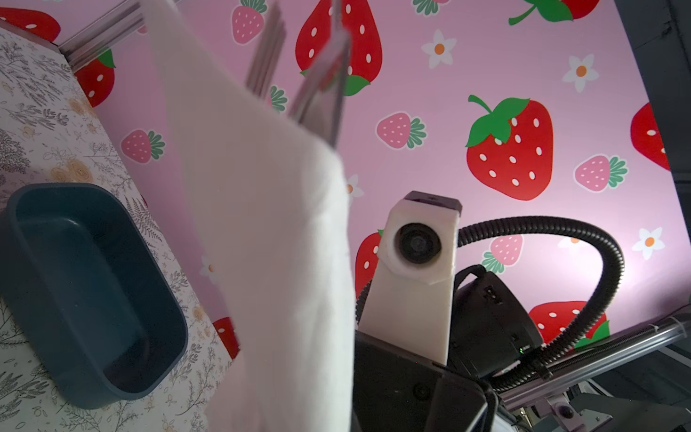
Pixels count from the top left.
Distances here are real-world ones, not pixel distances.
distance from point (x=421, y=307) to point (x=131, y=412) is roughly 41 centimeters
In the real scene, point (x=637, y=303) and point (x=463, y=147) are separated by 49 centimeters, point to point.
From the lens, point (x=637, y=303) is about 72 centimeters away.
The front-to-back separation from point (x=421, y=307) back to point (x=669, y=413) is 42 centimeters.
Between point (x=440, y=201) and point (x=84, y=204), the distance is 45 centimeters.
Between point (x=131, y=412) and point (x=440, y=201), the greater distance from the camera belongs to point (x=131, y=412).
